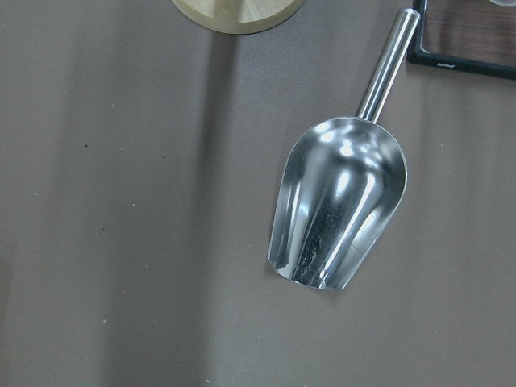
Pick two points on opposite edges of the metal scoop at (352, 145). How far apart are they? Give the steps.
True span: about 8.4 cm
Edge pixels: (314, 126), (407, 172)
Apparent span = sqrt((407 - 314)^2 + (172 - 126)^2) = 104 px
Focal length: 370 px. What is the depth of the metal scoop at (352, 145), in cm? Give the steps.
Distance = focal length * true span / apparent span = 370 * 8.4 / 104 = 29.9 cm
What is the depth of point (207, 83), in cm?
34.4
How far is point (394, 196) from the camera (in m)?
0.304
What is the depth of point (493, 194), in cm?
34.7
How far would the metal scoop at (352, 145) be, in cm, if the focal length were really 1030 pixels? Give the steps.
Distance = focal length * true span / apparent span = 1030 * 8.4 / 104 = 83.2 cm
